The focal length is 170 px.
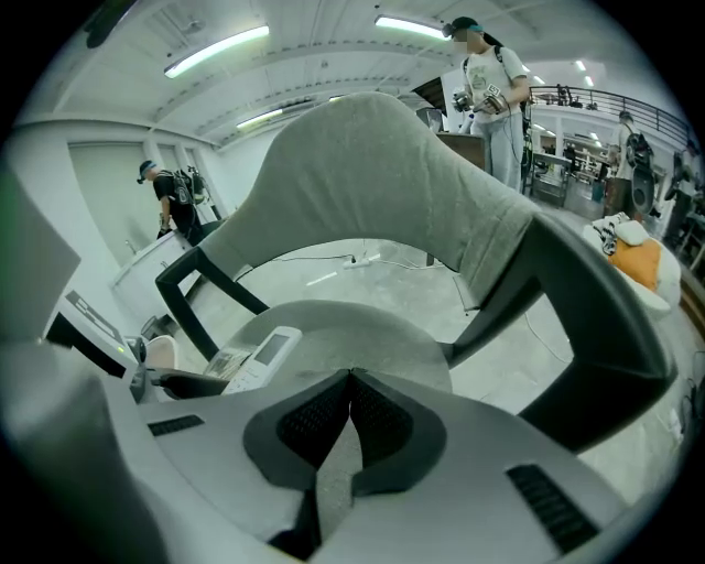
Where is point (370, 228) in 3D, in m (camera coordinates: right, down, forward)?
(0.033, -0.110, 0.296)

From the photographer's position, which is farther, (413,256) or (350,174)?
(413,256)

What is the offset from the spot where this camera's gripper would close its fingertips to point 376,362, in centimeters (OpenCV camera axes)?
(3.9, 5.2, 11.4)

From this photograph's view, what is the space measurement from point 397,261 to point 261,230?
0.98m

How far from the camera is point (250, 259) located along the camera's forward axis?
1.111ft

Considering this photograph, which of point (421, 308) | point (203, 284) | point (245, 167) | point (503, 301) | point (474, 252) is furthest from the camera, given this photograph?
point (245, 167)

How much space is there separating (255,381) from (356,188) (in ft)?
1.05

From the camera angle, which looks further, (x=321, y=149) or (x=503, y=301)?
(x=321, y=149)

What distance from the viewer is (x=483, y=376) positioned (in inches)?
19.53

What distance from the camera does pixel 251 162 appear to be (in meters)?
4.04

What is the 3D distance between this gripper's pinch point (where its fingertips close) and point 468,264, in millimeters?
159

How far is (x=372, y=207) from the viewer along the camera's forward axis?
27.0cm

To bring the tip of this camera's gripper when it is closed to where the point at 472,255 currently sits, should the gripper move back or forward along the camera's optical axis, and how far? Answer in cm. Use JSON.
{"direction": "forward", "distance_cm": 3.9}

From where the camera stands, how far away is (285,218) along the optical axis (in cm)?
32.5

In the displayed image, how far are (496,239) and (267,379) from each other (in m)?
0.25

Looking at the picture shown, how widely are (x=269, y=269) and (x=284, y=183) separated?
4.815 feet

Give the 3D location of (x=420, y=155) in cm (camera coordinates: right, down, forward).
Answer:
(8.7, -17.1, 17.3)

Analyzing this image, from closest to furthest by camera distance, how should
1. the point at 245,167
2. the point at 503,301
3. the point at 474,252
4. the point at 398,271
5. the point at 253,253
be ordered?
the point at 503,301 < the point at 474,252 < the point at 253,253 < the point at 398,271 < the point at 245,167

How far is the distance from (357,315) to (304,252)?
1.50 metres

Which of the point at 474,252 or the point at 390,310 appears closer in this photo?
the point at 474,252

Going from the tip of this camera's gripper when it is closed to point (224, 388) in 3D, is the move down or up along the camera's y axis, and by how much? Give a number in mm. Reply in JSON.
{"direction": "down", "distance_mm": 66}

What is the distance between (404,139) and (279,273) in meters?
1.47

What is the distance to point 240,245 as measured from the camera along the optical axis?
0.31 meters

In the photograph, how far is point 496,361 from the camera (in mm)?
513

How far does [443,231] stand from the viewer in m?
0.19

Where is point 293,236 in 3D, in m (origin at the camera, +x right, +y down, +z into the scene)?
(-0.130, -0.113, 0.345)

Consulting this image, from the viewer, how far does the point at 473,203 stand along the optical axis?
0.13m
